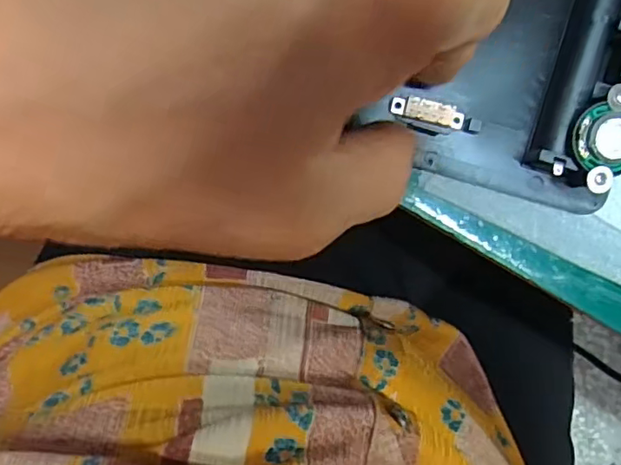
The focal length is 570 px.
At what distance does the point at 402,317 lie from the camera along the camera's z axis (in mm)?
325

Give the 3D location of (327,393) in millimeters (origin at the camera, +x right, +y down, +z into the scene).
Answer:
(7, 68, 241)

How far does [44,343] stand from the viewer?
0.281 meters

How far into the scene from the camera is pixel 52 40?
8.4 centimetres

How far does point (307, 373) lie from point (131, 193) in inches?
7.14

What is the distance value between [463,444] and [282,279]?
0.400ft

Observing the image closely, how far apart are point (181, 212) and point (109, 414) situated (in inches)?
5.89

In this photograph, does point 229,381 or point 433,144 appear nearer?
point 433,144

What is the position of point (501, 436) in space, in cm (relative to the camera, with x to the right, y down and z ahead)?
(11.0, 11.8, 32.6)

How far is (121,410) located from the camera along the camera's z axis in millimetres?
220

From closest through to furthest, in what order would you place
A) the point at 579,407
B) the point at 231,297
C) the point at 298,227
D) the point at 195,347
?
the point at 298,227
the point at 195,347
the point at 231,297
the point at 579,407

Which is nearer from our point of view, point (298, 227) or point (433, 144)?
point (298, 227)

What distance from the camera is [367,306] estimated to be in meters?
0.316

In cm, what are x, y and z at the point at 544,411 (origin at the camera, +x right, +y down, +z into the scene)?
(15.4, 11.8, 37.1)

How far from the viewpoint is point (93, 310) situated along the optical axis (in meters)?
0.289

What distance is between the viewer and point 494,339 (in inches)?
13.91

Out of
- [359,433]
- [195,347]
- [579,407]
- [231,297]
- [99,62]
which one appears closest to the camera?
[99,62]

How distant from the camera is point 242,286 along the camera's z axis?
29.7 centimetres

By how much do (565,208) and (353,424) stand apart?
113 millimetres

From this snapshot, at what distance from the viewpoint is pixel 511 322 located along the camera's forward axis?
14.09 inches

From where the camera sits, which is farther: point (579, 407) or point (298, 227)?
point (579, 407)

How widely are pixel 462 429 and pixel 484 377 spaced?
0.083 meters
